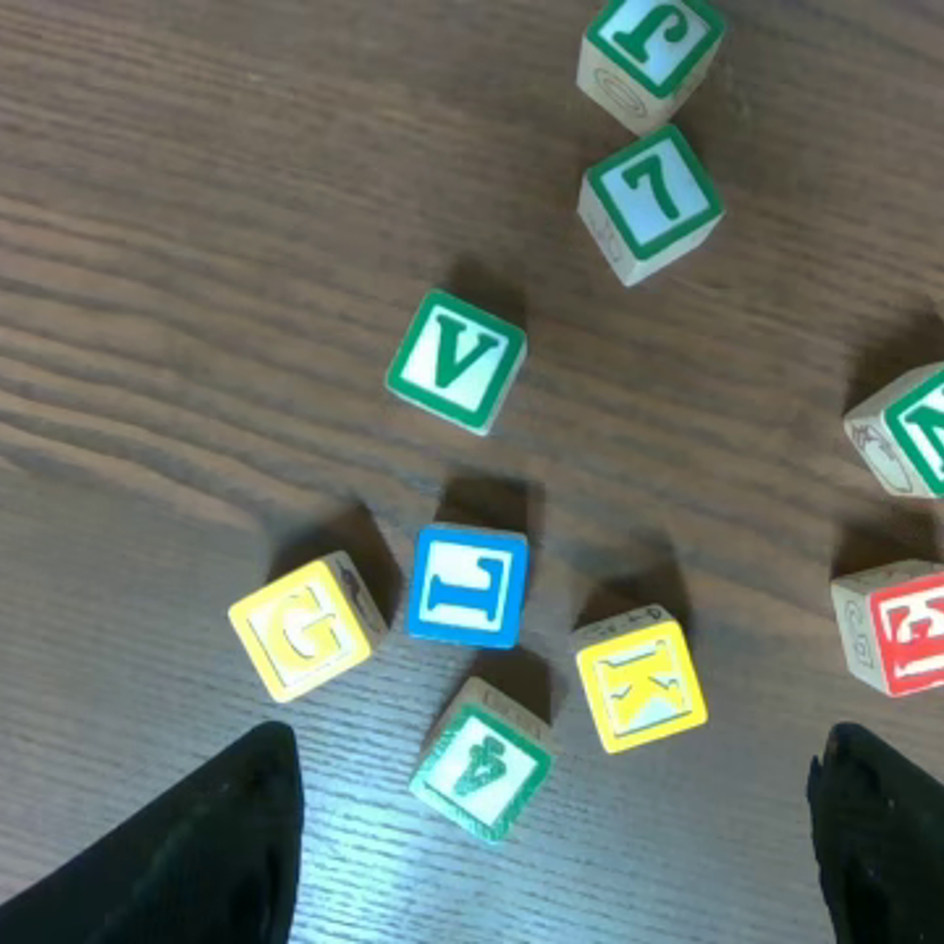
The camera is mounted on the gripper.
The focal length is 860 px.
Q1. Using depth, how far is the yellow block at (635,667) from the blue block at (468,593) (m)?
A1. 0.050

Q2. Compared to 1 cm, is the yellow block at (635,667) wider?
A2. yep

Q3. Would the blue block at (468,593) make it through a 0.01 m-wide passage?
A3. nope

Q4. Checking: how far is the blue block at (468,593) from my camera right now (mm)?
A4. 232

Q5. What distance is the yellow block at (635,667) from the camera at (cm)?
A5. 23.3

